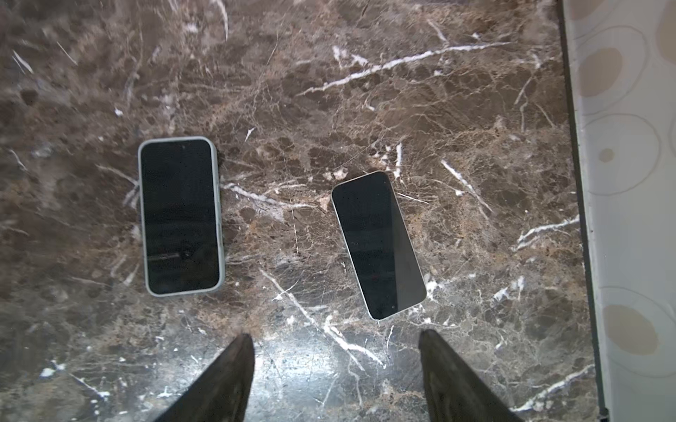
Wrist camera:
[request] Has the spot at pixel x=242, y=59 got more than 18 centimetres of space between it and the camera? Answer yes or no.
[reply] Yes
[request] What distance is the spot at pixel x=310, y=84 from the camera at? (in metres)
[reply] 0.274 metres
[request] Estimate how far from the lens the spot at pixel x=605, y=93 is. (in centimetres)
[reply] 32.9 centimetres
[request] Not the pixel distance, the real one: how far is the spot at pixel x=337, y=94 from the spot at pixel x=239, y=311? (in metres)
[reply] 0.251 metres
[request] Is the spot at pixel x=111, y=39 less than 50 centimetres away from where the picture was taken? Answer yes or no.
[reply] Yes
